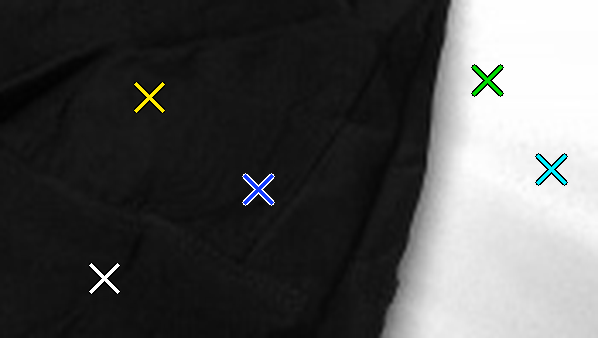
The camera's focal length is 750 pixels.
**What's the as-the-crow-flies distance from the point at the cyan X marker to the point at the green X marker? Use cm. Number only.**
3.2

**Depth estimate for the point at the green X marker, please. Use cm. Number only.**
21.2

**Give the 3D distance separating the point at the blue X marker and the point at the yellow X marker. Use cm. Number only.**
4.1

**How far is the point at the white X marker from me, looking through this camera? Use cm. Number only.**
17.6

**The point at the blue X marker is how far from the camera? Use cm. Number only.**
18.3

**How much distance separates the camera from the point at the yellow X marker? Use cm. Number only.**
19.7

